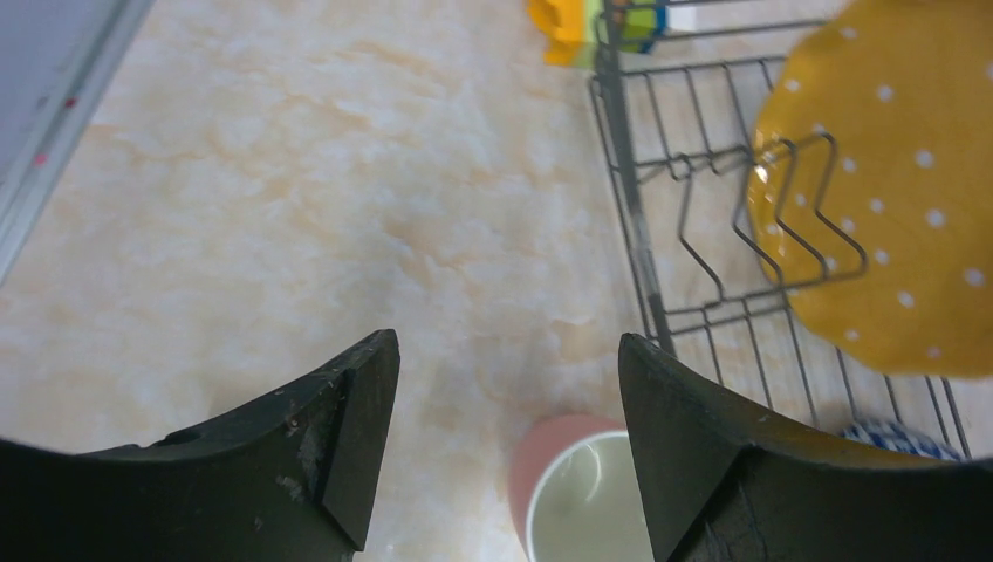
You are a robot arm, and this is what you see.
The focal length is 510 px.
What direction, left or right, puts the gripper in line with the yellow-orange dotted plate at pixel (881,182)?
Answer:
It's right for the yellow-orange dotted plate at pixel (881,182).
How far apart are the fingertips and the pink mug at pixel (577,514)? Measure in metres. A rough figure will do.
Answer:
About 0.20 m from the pink mug at pixel (577,514).
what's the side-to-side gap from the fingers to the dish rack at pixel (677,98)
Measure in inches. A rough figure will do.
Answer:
For the dish rack at pixel (677,98): 5 in to the right.
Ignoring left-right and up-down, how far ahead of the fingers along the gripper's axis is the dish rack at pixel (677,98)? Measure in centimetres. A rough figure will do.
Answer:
Estimated 25 cm.
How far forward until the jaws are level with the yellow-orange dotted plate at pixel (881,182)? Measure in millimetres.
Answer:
Approximately 127 mm.
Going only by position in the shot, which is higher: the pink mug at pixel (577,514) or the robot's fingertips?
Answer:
In the shot, the robot's fingertips appear higher than the pink mug at pixel (577,514).
